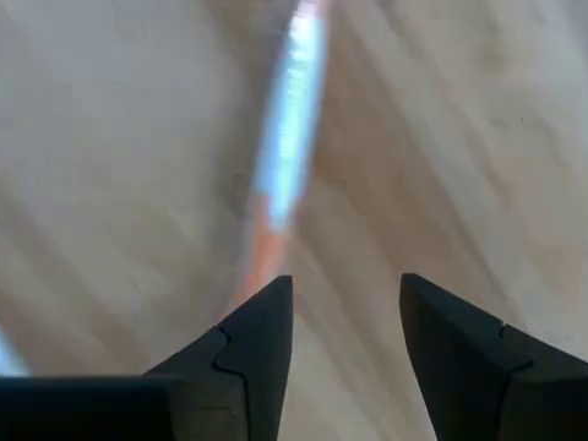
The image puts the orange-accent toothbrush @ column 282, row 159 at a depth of 4.9 in.
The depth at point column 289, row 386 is 5.4 in.
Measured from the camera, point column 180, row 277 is 5.1 in away.
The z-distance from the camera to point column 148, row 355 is 5.3 in.
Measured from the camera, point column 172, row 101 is 4.8 in away.
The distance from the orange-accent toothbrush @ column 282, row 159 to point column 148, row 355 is 3.1 in.
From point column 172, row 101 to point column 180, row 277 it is 2.2 in.
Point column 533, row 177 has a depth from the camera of 5.0 in.
